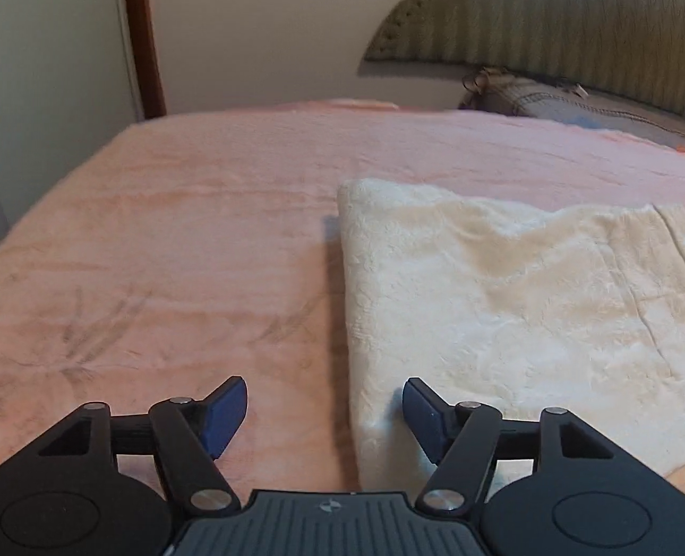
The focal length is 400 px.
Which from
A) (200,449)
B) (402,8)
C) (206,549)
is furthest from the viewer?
(402,8)

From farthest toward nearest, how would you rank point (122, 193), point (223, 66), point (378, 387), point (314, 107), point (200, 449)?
point (223, 66), point (314, 107), point (122, 193), point (378, 387), point (200, 449)

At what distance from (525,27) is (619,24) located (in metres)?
0.415

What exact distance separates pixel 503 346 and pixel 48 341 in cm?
26.5

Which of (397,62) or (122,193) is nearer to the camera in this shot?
(122,193)

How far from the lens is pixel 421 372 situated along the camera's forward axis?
0.160 metres

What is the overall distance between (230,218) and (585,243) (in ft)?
0.873

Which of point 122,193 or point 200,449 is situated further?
point 122,193

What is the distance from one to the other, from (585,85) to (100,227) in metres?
1.546

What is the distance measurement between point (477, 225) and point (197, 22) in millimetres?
1349

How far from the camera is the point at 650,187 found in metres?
0.412

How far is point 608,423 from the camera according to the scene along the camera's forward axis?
14.0 centimetres

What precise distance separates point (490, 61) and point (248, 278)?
1275 millimetres

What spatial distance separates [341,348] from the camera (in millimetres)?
211

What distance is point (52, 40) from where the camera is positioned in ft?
2.225

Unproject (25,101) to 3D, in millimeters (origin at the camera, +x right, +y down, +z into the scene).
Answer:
(-729, -421, 632)

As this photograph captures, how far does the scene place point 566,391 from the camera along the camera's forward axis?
0.511ft

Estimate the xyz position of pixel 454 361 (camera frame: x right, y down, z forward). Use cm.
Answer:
(4.9, 3.6, 16.8)

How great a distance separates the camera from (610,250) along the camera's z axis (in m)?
0.233

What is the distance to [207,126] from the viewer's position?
0.477 m

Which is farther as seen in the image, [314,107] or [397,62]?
[397,62]

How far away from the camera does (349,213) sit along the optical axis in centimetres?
24.9

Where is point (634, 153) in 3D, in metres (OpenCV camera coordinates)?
(0.492, -0.214, 0.512)
